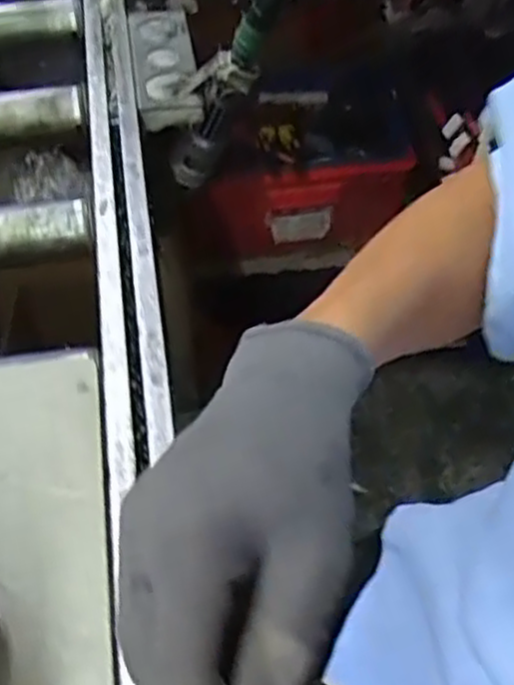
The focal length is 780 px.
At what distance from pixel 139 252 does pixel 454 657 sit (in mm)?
327

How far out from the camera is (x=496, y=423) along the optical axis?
4.209ft

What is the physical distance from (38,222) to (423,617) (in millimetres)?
384

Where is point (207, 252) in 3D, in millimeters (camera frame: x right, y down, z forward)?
(-65, -117, 1004)

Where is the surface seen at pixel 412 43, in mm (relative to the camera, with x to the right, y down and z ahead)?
(225, -434, 1133)

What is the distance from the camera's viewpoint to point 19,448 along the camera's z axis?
1.486 ft

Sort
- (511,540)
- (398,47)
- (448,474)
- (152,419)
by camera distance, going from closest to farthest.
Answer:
(511,540) → (152,419) → (398,47) → (448,474)

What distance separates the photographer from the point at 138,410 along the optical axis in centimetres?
48.2

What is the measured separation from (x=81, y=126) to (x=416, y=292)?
435mm

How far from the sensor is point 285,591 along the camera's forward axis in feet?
0.877

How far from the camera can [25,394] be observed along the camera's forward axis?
48.0cm

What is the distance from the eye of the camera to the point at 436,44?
1163 millimetres

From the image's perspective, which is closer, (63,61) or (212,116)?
(212,116)

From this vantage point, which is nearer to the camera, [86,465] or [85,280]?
[86,465]

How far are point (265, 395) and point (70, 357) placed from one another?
0.783ft

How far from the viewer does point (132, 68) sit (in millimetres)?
677

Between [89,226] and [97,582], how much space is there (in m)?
0.294

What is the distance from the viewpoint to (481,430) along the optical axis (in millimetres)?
1279

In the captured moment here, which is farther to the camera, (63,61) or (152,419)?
(63,61)

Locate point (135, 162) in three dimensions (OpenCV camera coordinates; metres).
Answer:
(-0.095, -0.140, 0.599)

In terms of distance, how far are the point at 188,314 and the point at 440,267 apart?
0.711 meters

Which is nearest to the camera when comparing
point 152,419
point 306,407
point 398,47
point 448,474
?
point 306,407

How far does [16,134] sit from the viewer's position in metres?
0.680
